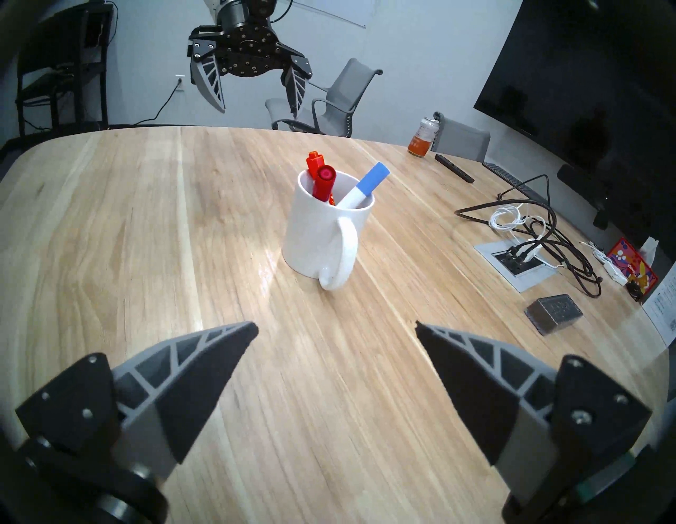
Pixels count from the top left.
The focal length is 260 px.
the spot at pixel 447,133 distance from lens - 103.8 cm
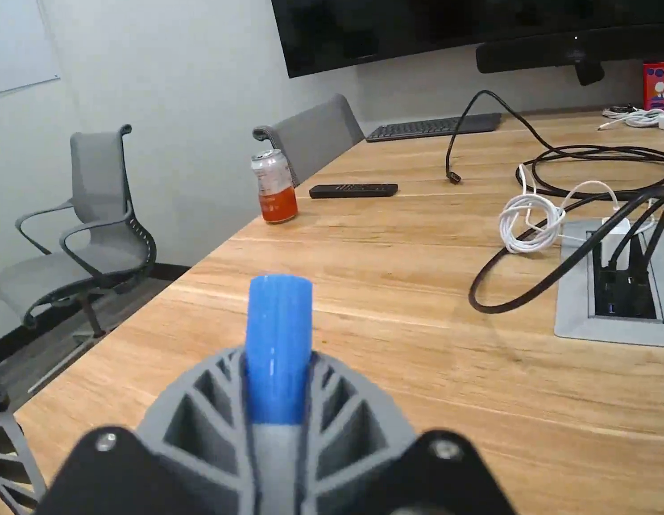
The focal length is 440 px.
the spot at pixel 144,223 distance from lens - 211.1 cm
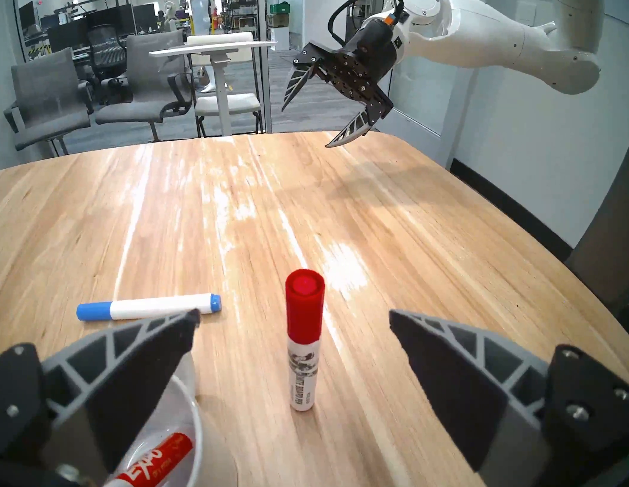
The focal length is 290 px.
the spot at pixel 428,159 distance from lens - 53.7 cm
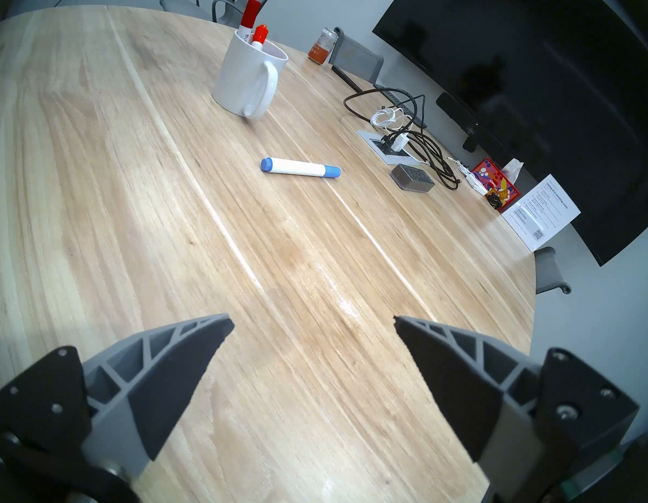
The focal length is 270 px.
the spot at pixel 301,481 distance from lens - 15.2 cm
